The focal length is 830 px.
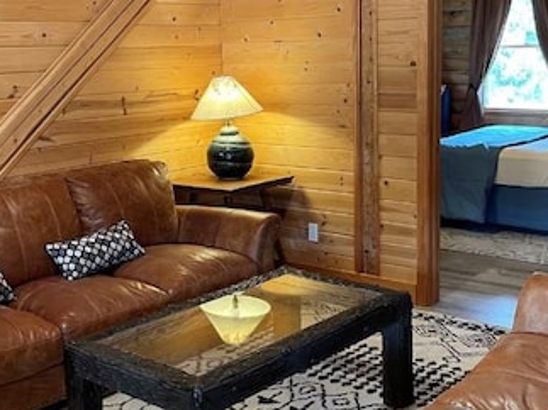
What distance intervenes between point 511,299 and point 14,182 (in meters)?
2.82

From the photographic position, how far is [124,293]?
3.62 m

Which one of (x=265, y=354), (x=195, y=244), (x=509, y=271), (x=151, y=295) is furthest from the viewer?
(x=509, y=271)

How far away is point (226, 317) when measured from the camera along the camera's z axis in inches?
126

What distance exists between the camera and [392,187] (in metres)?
4.73

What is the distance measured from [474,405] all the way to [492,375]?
0.63 feet

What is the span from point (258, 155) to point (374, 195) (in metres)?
0.87

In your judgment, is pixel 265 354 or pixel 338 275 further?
pixel 338 275

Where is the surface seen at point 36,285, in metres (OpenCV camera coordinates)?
(-1.06, 0.36, 3.74)

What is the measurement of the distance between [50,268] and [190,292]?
0.68m

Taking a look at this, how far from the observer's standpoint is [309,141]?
503cm

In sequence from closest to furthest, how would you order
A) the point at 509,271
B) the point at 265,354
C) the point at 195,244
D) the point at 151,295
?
the point at 265,354 < the point at 151,295 < the point at 195,244 < the point at 509,271

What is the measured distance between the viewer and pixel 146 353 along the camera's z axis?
2838mm

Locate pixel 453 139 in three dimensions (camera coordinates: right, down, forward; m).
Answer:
(1.52, -0.55, 6.91)

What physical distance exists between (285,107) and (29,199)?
178 centimetres

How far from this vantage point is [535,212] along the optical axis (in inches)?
245

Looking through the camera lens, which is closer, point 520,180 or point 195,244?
point 195,244

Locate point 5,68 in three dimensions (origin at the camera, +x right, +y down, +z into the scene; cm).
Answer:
(-135, -69, 421)

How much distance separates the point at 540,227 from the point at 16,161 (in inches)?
154

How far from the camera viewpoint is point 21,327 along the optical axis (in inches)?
127

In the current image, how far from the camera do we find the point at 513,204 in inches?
248

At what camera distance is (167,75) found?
495cm
